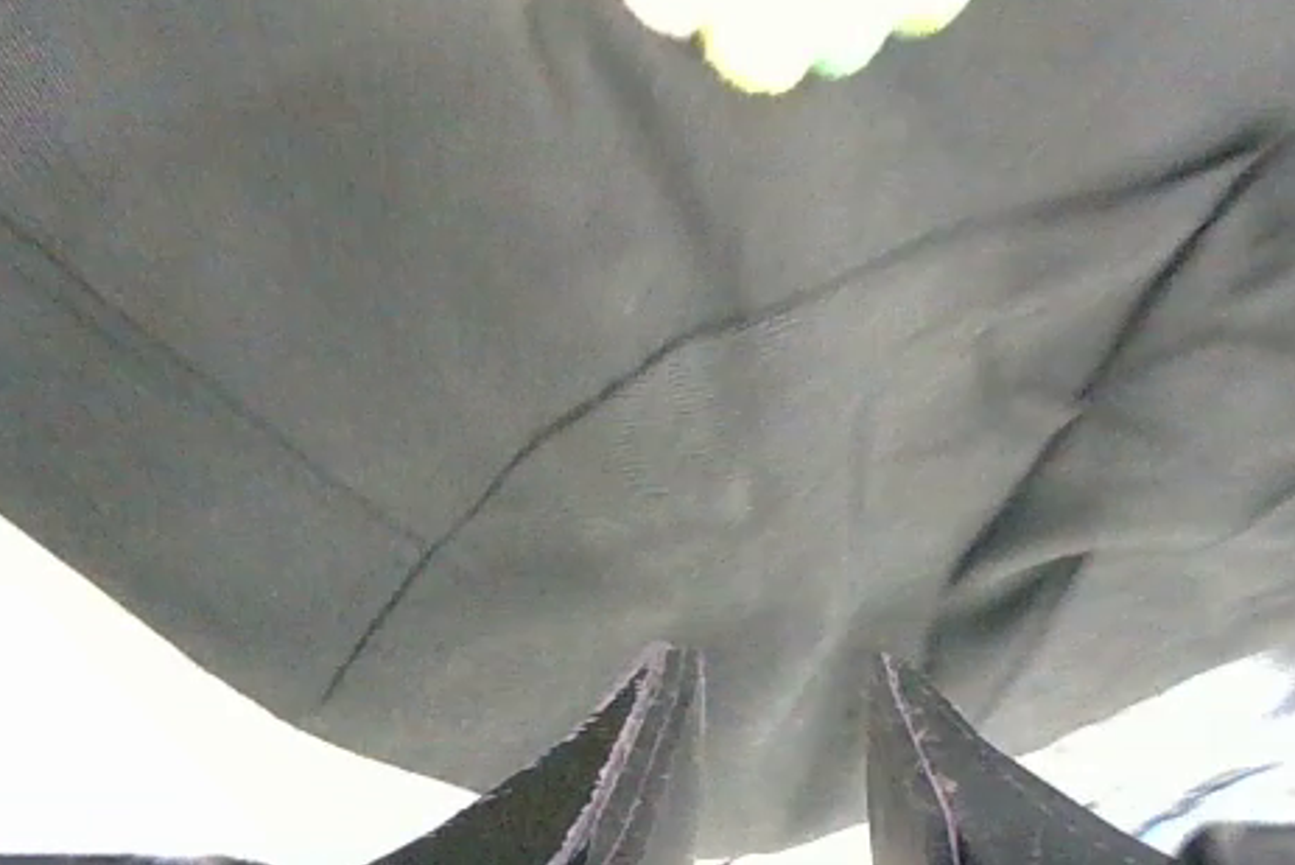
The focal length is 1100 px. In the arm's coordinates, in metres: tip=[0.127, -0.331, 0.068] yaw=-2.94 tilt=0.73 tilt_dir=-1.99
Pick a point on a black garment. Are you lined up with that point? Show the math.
Black garment: pixel (446, 351)
Going straight down, the gripper lands at: (655, 578)
Gap right in the image ~ -0.030 m
Gap up in the image ~ 0.041 m
Image right, in the arm's axes = (cos(yaw), sin(yaw)) = (cos(-2.94), sin(-2.94)) = (-0.980, -0.200)
Image up, in the arm's axes = (-sin(yaw), cos(yaw)) = (0.200, -0.980)
Move = gap right * image right + gap up * image up = -0.030 * (-0.980, -0.200) + 0.041 * (0.200, -0.980) = (0.038, -0.034) m
New position = tip + move = (0.127, -0.331) + (0.038, -0.034) = (0.165, -0.365) m
Length of the move = sqrt(0.038**2 + (-0.034)**2) = 0.051 m
Lined up (within 0.02 m)? 0.051 >= 0.02, so no
